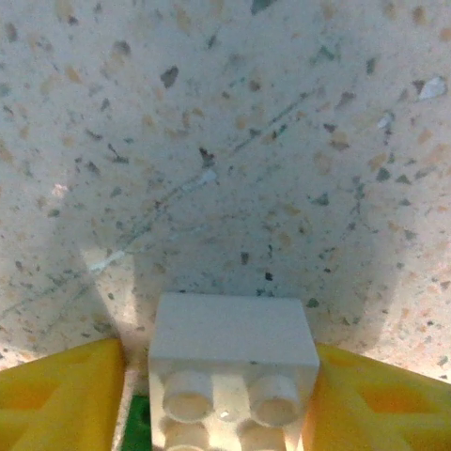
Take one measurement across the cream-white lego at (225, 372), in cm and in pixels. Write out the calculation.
Real size ≈ 3.1 cm
Edges: (149, 372), (317, 372)
Size in pixels = 317 - 149 = 168 px
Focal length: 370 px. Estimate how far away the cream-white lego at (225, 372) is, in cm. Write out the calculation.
Depth = focal length · real size / size in pixels = 370 · 3.1 / 168 = 6.8 cm
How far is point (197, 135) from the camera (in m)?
0.066
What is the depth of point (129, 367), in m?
0.095
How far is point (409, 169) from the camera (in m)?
0.067
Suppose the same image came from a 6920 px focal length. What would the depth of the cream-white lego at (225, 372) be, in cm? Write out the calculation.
Depth = focal length · real size / size in pixels = 6920 · 3.1 / 168 = 127.7 cm
